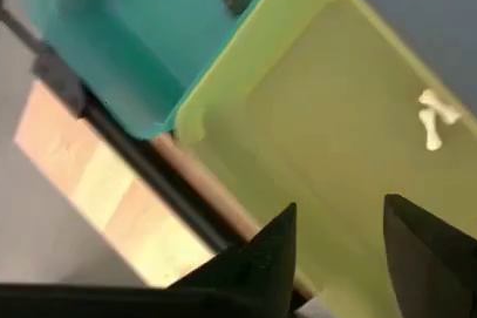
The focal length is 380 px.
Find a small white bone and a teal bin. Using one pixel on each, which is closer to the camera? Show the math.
Small white bone: pixel (450, 115), depth ≈ 21.7 cm
Teal bin: pixel (133, 18), depth ≈ 28.6 cm
Depths: 21.7 < 28.6
Closer: small white bone
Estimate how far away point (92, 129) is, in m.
0.321
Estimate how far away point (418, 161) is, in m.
0.235
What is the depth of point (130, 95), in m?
0.251
